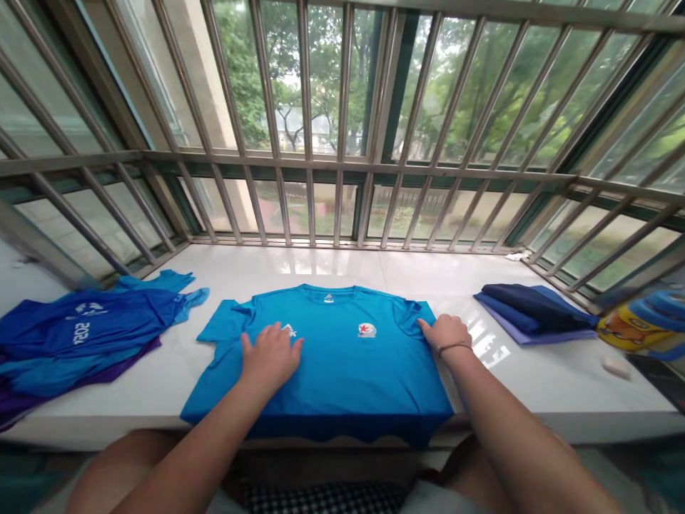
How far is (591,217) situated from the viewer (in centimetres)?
67.8

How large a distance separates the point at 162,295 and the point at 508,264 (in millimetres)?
1258

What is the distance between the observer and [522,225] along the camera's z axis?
931mm

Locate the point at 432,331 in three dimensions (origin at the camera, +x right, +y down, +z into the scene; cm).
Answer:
(21.3, 22.9, 52.1)

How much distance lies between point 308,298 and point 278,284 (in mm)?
446

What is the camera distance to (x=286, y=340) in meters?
0.486

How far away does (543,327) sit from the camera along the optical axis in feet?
1.921

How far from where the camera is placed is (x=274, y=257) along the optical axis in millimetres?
1004

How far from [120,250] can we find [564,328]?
2.516m

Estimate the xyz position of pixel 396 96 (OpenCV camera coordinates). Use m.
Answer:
(0.153, -0.598, 0.591)

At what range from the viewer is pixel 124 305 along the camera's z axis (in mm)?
603

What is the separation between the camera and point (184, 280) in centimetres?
73.5

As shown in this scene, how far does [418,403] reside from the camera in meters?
0.436

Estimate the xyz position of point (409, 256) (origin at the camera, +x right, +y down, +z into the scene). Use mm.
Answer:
(307, -4, 1004)

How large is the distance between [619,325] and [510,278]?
354 millimetres

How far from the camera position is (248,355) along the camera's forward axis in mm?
465
